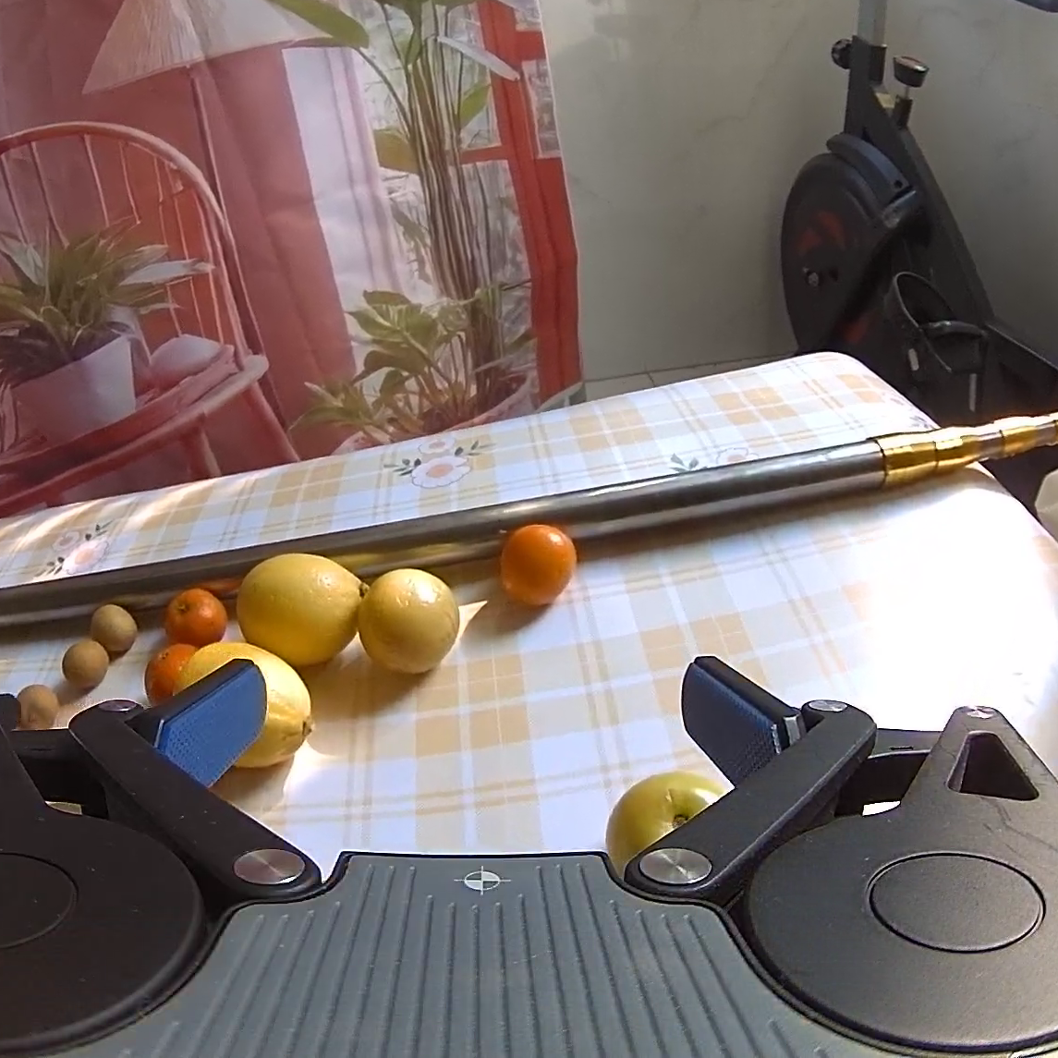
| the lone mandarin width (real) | 0.037 m. |
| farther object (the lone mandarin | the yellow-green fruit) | The lone mandarin. |
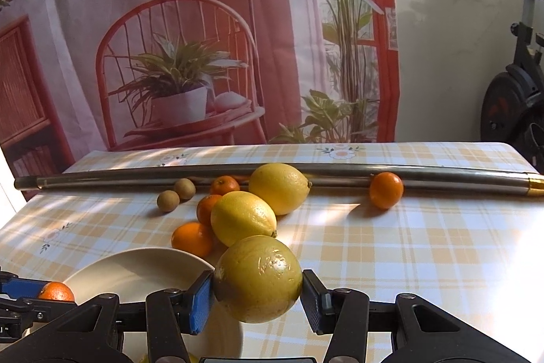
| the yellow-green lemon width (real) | 0.038 m. |
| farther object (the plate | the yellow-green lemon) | The plate. |
